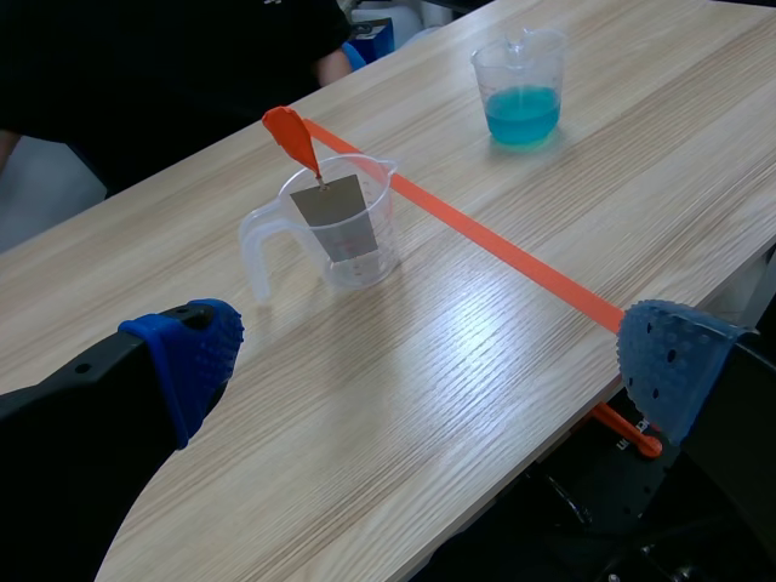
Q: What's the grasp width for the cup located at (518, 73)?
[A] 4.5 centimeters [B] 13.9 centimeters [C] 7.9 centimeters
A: [C]
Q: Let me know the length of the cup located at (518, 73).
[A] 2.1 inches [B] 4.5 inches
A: [B]
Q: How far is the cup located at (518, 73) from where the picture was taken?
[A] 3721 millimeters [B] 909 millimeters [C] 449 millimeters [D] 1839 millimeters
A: [C]
